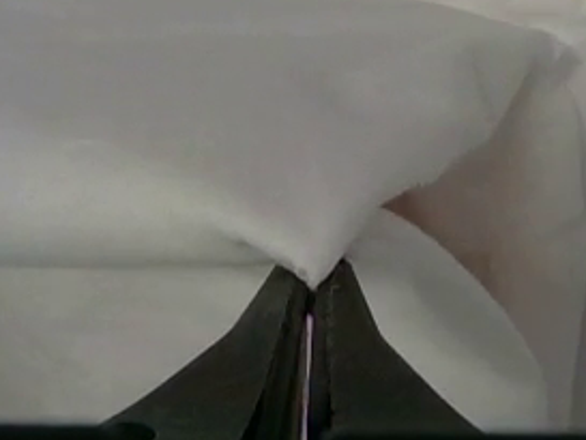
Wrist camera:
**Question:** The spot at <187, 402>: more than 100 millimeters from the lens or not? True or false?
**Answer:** False.

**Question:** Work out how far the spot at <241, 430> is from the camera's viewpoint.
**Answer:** 7.6 centimeters.

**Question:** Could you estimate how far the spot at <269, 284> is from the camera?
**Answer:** 12.7 centimeters.

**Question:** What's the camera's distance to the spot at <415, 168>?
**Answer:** 18.6 centimeters.

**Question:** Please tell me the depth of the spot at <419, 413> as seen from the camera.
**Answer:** 8.1 centimeters.

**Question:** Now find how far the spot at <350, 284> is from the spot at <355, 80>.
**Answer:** 10.1 centimeters.

